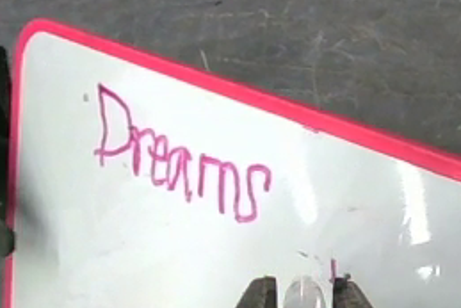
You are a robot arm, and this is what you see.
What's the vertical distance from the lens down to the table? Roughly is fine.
34 cm

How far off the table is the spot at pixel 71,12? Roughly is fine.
0 cm

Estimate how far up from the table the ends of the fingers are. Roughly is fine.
22 cm

